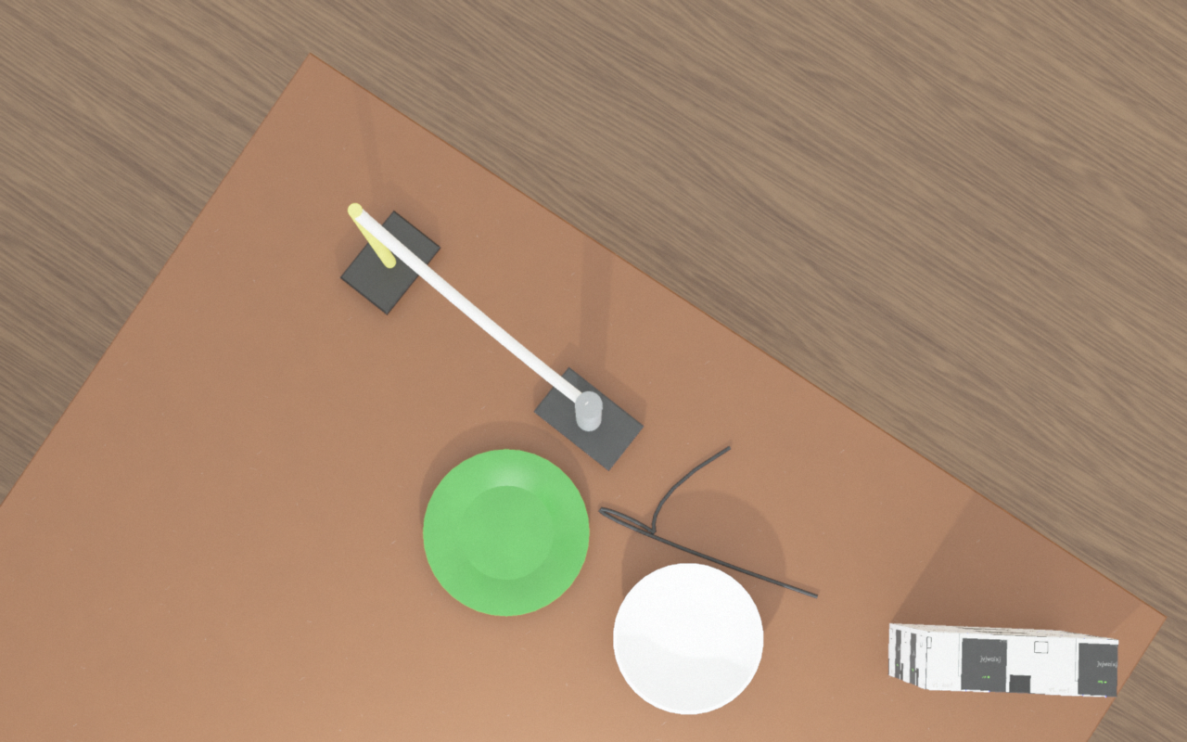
At what distance from the camera does the plate at pixel (505,532) appear?
~8.5 feet

what's the real distance the surface at (504,169) to the bowl at pixel (688,638)
~3.8 feet

Could you check which is nearer to the camera, the surface at (134,46) or the surface at (651,674)?
the surface at (651,674)

Looking at this photo, what's the depth of the bowl at pixel (688,638)?
~8.5 feet

How far is the surface at (544,336) from where the picture was taken?
~8.6 feet

depth from camera for the box at pixel (1003,659)
~7.6 feet

I need to know which of the surface at (185,336) and the surface at (504,169) is farther from the camera.
the surface at (504,169)

